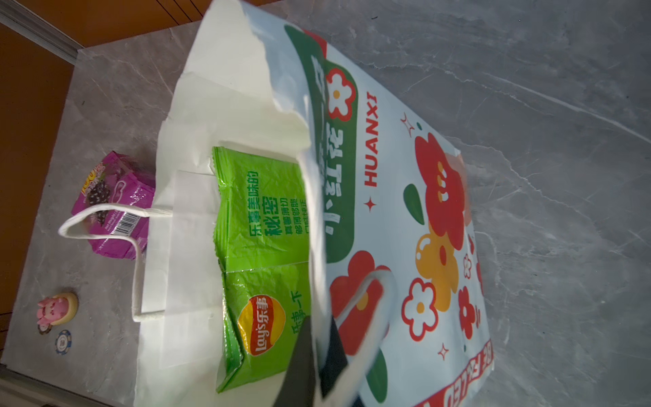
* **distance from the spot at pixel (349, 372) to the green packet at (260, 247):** 0.120 m
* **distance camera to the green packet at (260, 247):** 0.172 m
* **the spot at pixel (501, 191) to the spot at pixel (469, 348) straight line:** 0.208 m
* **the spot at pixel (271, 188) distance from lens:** 0.183 m
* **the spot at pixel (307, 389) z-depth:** 0.060 m
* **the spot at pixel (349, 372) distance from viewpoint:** 0.064 m
